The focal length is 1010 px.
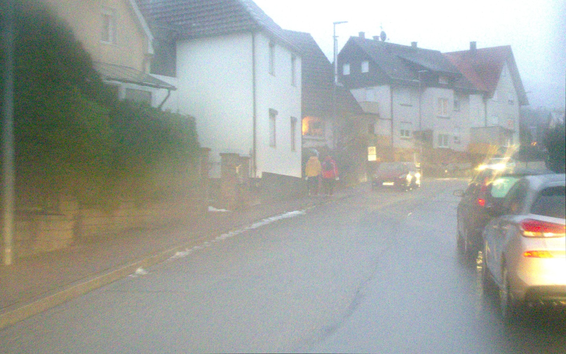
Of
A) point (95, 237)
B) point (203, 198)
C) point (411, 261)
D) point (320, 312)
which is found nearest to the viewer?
point (320, 312)

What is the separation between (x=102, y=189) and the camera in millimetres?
17377

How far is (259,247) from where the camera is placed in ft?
59.5

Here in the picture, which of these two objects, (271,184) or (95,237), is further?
(271,184)

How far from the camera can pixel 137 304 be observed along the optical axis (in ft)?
35.8

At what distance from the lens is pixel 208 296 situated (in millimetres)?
11319

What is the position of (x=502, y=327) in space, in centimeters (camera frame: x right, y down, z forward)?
(211, 145, 962)

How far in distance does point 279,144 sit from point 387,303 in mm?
24336

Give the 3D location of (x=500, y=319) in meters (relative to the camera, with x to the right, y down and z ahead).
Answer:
(2.18, 1.44, 10.03)

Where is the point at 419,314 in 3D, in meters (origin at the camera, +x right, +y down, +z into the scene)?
(1.41, 1.42, 10.29)

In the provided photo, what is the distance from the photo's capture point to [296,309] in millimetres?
10702

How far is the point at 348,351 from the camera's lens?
8403mm

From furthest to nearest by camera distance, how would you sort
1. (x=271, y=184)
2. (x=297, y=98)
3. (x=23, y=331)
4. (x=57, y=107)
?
1. (x=297, y=98)
2. (x=271, y=184)
3. (x=57, y=107)
4. (x=23, y=331)

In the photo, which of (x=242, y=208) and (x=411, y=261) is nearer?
(x=411, y=261)

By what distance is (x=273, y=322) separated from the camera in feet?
32.2

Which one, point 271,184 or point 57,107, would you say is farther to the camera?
point 271,184

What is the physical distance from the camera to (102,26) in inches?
1278

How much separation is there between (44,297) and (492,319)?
4566 mm

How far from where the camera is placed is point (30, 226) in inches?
560

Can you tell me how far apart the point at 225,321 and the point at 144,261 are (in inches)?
180

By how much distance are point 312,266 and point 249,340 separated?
682 centimetres

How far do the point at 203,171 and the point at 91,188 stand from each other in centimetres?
892

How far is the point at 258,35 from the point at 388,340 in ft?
86.9
